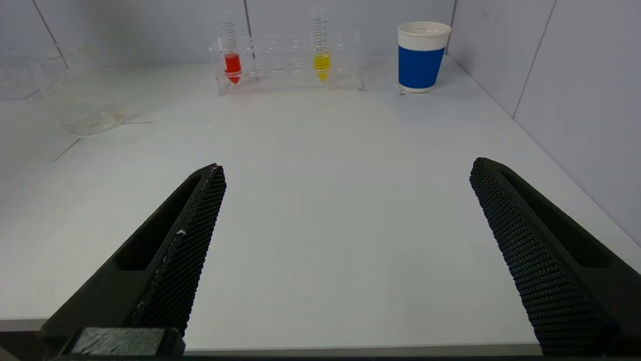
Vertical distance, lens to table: 215 mm.
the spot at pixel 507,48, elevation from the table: 72 mm.
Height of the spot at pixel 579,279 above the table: 152 mm.
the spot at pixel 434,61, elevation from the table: 51 mm.
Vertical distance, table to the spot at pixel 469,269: 0 mm.
